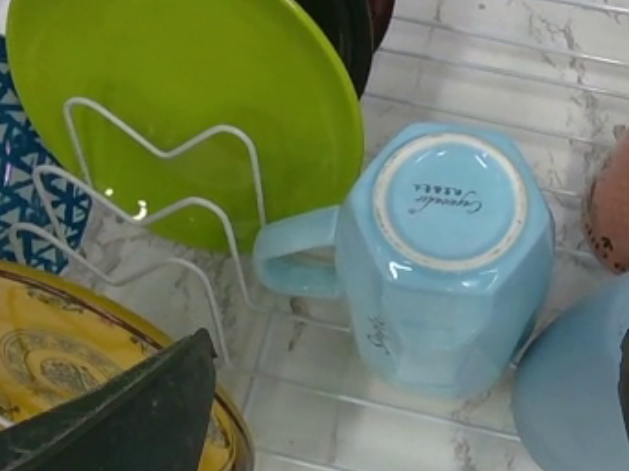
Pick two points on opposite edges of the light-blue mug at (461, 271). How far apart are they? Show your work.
True size ≈ 7.7 cm
Edge pixels: (353, 186), (530, 326)
Apparent size = √((530 − 353)² + (326 − 186)²) = 226 px
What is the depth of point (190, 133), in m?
0.290
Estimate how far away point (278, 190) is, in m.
0.300
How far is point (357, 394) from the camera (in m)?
0.335
